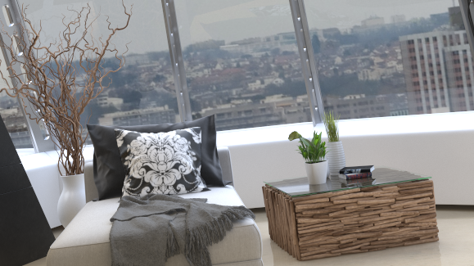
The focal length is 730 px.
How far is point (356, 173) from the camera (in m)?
5.168
